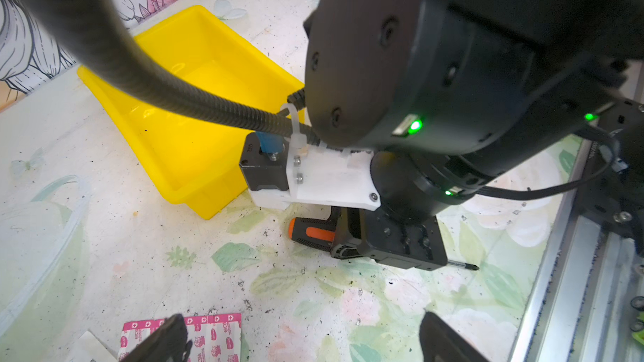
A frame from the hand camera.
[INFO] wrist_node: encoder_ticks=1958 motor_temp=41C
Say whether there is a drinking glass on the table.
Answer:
No, there isn't.
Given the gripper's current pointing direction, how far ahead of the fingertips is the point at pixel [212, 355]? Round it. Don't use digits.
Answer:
Eight centimetres
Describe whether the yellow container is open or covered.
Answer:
The yellow container is open, with no lid on it.
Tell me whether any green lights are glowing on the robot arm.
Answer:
Yes, there are.
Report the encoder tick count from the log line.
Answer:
1958 ticks
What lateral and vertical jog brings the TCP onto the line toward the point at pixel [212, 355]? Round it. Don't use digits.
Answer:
Nine centimetres to the left / fourteen centimetres down
